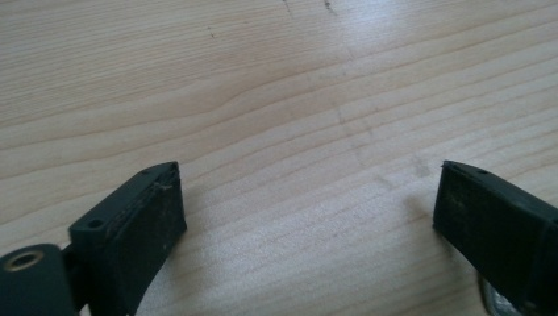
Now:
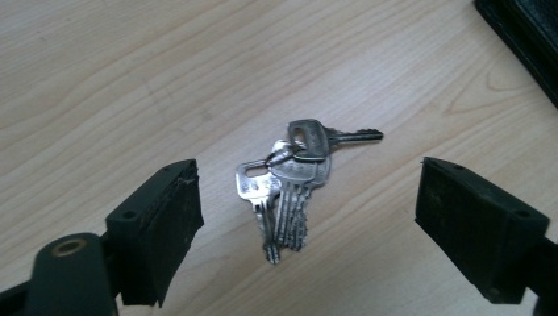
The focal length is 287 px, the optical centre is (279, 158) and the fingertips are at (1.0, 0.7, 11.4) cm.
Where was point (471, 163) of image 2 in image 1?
out of view
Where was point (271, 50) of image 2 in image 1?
[509, 103]
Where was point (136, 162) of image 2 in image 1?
[314, 211]
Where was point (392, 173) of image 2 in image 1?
out of view
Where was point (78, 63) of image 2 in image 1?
[249, 68]
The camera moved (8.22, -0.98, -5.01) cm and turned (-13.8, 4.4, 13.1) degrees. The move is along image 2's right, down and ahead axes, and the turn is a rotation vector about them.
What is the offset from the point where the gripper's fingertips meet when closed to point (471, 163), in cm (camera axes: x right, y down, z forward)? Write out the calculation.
In image 1: out of view, so can't triangulate
Depth by eye ≈ 15.0 cm
Right of the camera ≈ 10.2 cm
Down from the camera ≈ 0.3 cm
From the fingertips = (right, down, depth) - fingertips = (10.2, 0.3, 15.0) - (1.0, 0.7, 11.4) = (9.2, -0.4, 3.6) cm
Between the fingers? no
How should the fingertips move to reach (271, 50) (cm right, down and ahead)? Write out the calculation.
In image 1: (509, 103)
Lens distortion: small
Corrected for the turn = (509, 103) rotated by (13.8, -4.4, -13.1) degrees = (469, -20)
Shift in x = 469 - 271 = 198 px
Pixels from centre = 469 - 279 = 190 px
Depth = (focal length · move right - pixels from centre · move ahead) / shift = (287 · 8.22 - 190 · (-5.01)) / 198 = (2359.14 - (-951.9)) / 198 = 3311.04 / 198 = 16.7 cm
Right of the camera = (x - centre x) · depth / focal length = (271 - 279) · 16.7 / 287 = -0.5 cm
Down from the camera = (y - centre y) · depth / focal length = (50 - 158) · 16.7 / 287 = -6.3 cm
From the fingertips = (right, down, depth) - fingertips = (-0.5, -6.3, 16.7) - (1.0, 0.7, 11.4) = (-1.5, -7.0, 5.3) cm
Between the fingers? no
